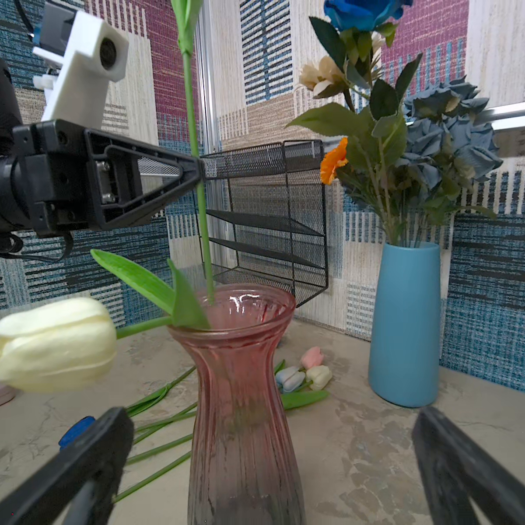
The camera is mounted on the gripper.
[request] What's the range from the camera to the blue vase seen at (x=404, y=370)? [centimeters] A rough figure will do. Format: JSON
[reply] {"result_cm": 41}
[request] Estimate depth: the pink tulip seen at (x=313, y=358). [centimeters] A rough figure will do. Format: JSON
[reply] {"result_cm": 50}
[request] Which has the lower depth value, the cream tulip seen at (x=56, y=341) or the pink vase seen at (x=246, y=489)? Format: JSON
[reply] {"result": "cream tulip"}
